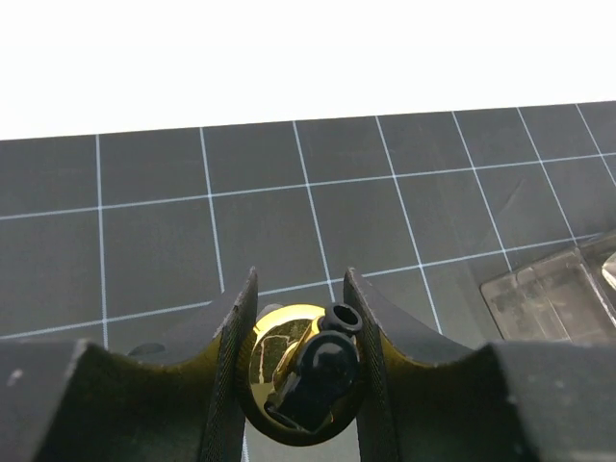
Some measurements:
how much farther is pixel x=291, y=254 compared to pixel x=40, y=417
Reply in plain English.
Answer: That's about 35.1 cm.
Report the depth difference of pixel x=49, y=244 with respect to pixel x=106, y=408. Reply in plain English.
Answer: The gap is 30.0 cm.
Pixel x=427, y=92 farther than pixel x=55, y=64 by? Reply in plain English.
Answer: Around 14.1 cm, I think.
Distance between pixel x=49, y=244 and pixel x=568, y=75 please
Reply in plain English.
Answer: Around 64.7 cm, point to point.
